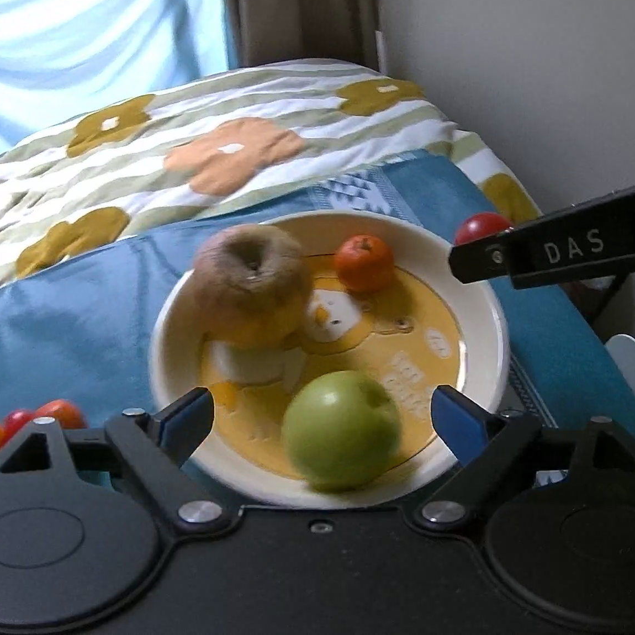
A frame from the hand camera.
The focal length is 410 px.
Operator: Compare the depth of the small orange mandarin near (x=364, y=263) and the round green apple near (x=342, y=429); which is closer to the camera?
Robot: The round green apple
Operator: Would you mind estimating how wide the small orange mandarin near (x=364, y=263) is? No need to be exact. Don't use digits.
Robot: Four centimetres
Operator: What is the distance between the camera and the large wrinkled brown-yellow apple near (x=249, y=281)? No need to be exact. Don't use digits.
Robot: Twenty-one centimetres
